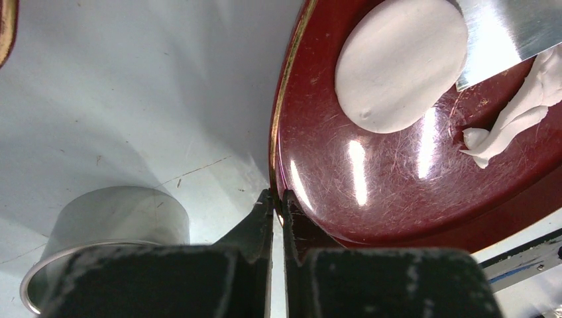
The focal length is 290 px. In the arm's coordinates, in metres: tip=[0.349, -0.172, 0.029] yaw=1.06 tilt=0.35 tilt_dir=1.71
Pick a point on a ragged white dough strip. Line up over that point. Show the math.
Ragged white dough strip: at (525, 116)
Where the gripper would land: (271, 174)
Error right in the image ≈ 0.162 m
Error up in the image ≈ 0.018 m
Image right, in the arm's axes = (cos(yaw), sin(yaw)) = (cos(1.06), sin(1.06)) = (0.489, 0.872)
Image up, in the arm's axes = (-sin(yaw), cos(yaw)) = (-0.872, 0.489)
Move = error right * image right + error up * image up = 0.162 * (0.489, 0.872) + 0.018 * (-0.872, 0.489) = (0.064, 0.150) m
New position = tip + move = (0.349, -0.172) + (0.064, 0.150) = (0.413, -0.022) m
Length of the move = sqrt(0.064^2 + 0.150^2) = 0.163 m
Lined up already (within 0.02 m)? 0.163 >= 0.02, so no
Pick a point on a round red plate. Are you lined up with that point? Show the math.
Round red plate: at (345, 199)
Where the gripper would land: (271, 174)
Error right in the image ≈ 0.049 m
Error up in the image ≈ -0.030 m
Image right, in the arm's axes = (cos(yaw), sin(yaw)) = (cos(1.06), sin(1.06)) = (0.489, 0.872)
Image up, in the arm's axes = (-sin(yaw), cos(yaw)) = (-0.872, 0.489)
Move = error right * image right + error up * image up = 0.049 * (0.489, 0.872) + (-0.030) * (-0.872, 0.489) = (0.050, 0.028) m
New position = tip + move = (0.349, -0.172) + (0.050, 0.028) = (0.399, -0.144) m
Length of the move = sqrt(0.050^2 + 0.028^2) = 0.057 m
Lined up (within 0.02 m)? 0.057 >= 0.02, so no
